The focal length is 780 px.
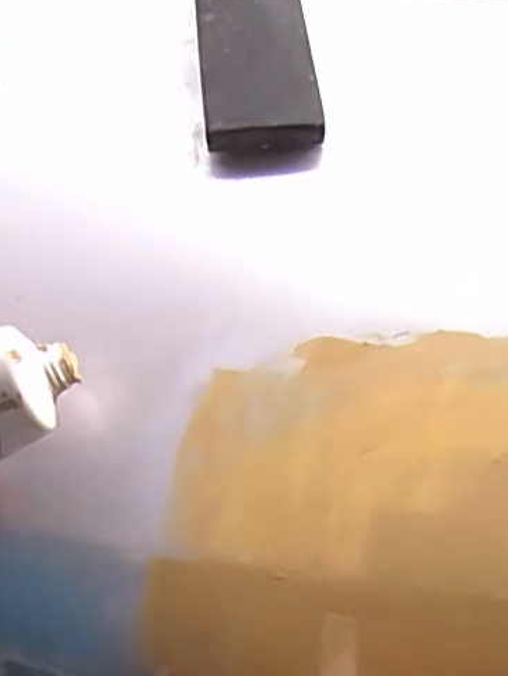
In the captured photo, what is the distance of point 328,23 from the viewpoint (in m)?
0.494

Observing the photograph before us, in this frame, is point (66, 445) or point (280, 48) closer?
point (66, 445)

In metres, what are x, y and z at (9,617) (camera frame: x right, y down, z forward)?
(-0.117, 0.134, 0.394)

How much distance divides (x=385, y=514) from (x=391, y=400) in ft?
0.177

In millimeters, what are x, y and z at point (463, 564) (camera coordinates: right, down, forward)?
(98, 105, 368)

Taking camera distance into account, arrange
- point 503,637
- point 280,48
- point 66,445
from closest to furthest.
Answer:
1. point 503,637
2. point 66,445
3. point 280,48

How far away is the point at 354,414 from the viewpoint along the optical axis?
384mm

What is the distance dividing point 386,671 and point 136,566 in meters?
0.126

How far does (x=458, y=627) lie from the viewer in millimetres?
367

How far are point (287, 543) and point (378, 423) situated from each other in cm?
7.1

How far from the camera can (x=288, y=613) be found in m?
0.372

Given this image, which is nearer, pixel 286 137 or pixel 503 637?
pixel 503 637

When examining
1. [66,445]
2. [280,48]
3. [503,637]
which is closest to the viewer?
[503,637]

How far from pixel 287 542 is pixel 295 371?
0.269 feet

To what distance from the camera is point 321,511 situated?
37.6 cm

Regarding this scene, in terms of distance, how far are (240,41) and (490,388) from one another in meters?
0.259

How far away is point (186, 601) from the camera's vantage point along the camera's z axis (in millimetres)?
376

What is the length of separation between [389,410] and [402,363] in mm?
26

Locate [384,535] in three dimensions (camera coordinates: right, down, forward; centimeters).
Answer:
(6.2, 9.3, 37.3)

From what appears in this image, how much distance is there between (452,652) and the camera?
1.204ft

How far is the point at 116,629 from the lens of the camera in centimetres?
38.2

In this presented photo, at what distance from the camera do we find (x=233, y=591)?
1.228 ft

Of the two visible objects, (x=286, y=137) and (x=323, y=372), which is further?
(x=286, y=137)
